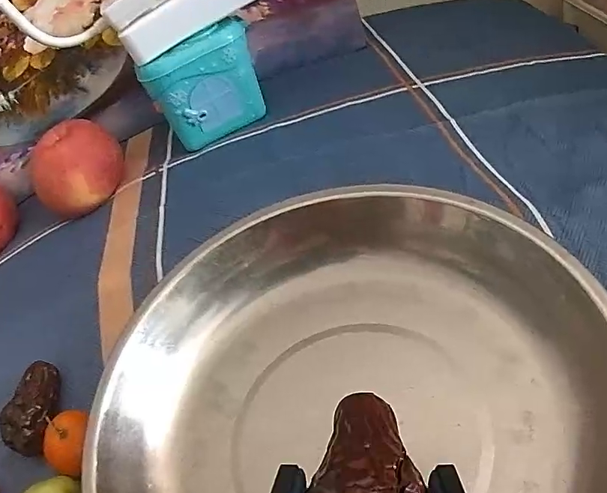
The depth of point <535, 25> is 37.7 cm.
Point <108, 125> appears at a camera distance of 39.4 cm.
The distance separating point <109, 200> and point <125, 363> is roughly 18.1 cm.
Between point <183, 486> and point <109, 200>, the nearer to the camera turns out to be point <183, 486>.
